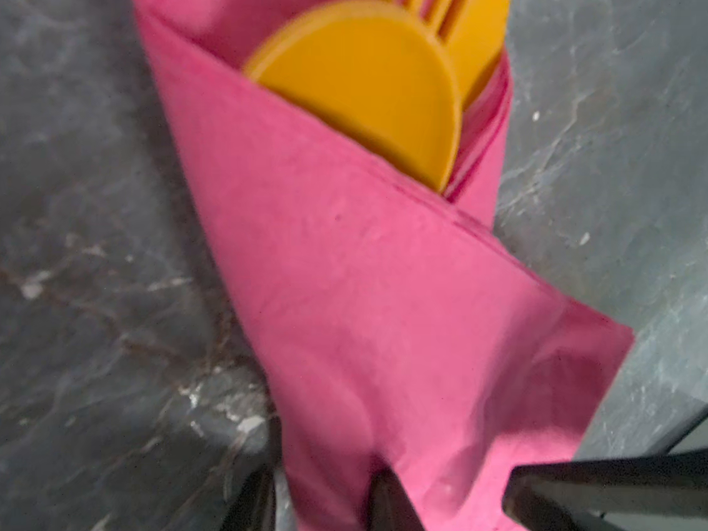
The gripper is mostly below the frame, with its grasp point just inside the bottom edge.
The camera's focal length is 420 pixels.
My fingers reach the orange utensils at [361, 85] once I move 0.7 cm right, 8.2 cm up and 0.0 cm back.
